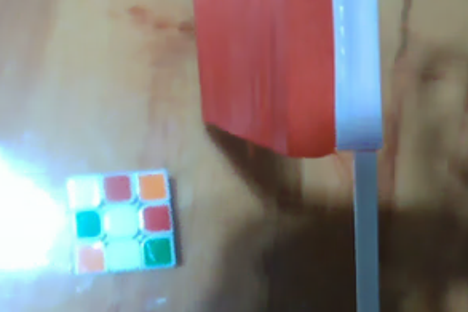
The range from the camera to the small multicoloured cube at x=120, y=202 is 393 millimetres.
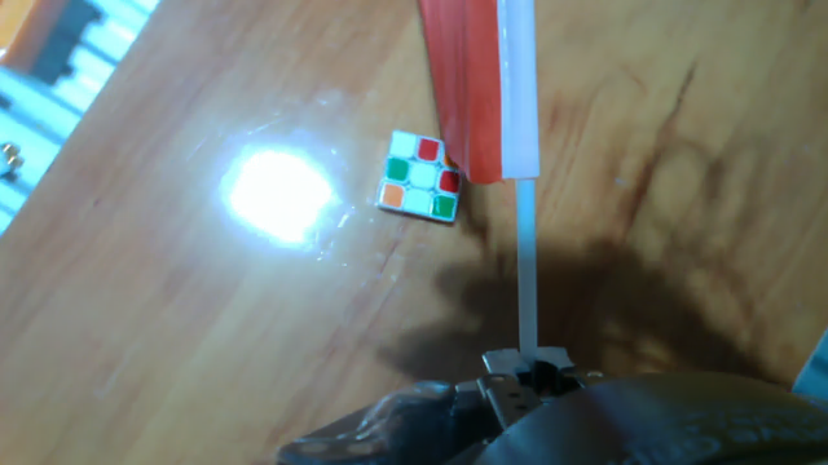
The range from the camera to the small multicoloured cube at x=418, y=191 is 411 millimetres.
